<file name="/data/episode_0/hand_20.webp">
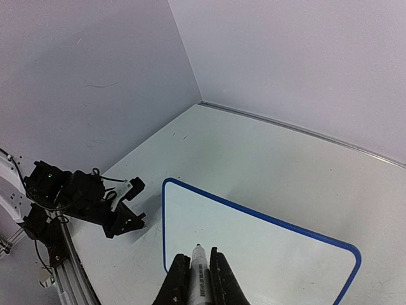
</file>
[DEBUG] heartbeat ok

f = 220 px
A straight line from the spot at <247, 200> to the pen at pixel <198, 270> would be 43 centimeters long.
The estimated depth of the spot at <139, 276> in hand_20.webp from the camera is 42 centimeters.
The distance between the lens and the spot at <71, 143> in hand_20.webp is 67 centimeters.
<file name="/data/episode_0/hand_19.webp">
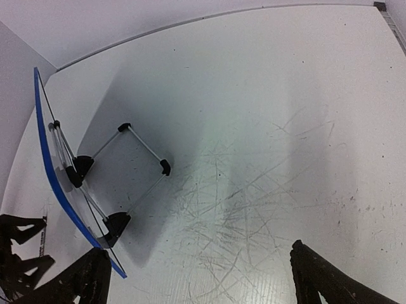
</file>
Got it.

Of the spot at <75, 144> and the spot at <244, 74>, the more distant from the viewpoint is the spot at <75, 144>.
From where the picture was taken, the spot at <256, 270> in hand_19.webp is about 23 centimeters away.
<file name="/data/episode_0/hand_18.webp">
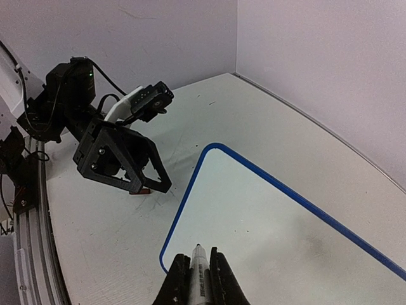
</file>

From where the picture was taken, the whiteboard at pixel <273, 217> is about 18 centimeters away.
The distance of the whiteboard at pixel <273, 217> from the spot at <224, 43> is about 73 centimeters.
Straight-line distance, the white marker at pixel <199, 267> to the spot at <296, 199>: 12 centimeters.
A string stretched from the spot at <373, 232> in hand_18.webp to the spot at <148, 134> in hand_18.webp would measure 57 centimeters.
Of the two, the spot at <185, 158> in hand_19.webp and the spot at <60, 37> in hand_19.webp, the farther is the spot at <60, 37> in hand_19.webp.
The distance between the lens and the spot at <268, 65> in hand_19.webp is 33 centimeters.
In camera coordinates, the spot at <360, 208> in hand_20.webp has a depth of 37 centimeters.
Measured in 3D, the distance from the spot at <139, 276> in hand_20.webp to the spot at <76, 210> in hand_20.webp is 20 centimeters.
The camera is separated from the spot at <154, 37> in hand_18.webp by 60 centimeters.
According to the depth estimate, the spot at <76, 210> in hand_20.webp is 38 centimeters from the camera.
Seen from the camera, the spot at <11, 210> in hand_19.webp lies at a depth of 50 centimeters.
